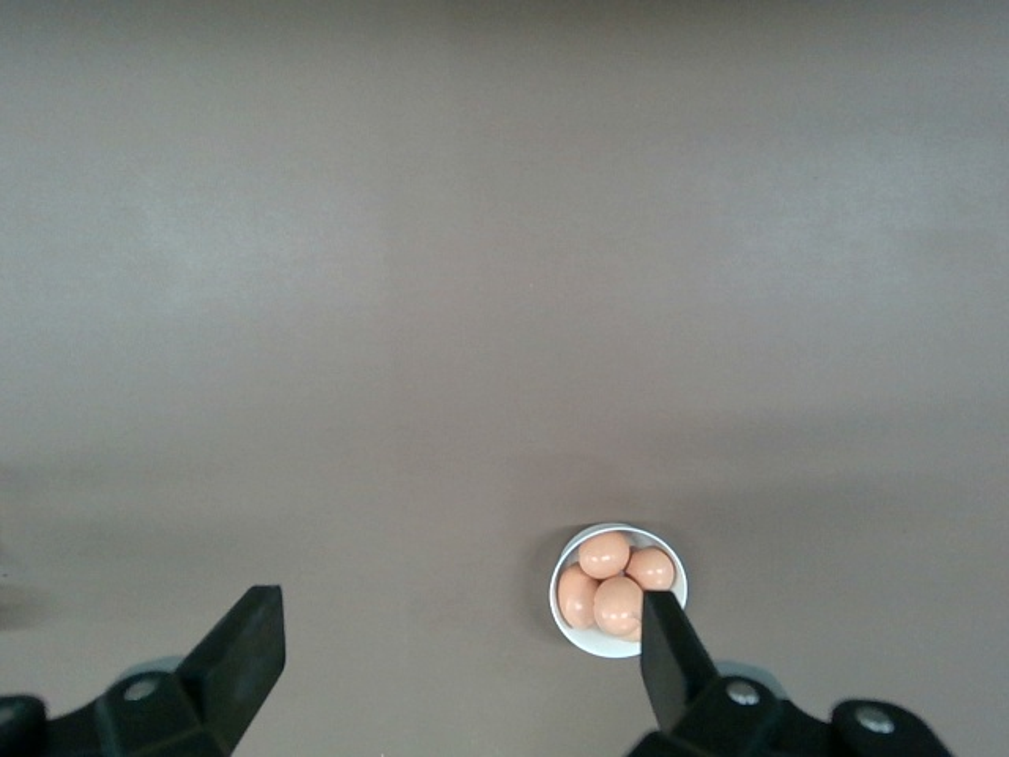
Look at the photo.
teleop here, will the egg at (604, 555) fit between the pads at 18 millimetres open? (yes/no)
no
what depth is the bowl at (590, 639) at
approximately 525 millimetres
What's the distance from my viewpoint to the egg at (604, 555)?
approximately 513 millimetres
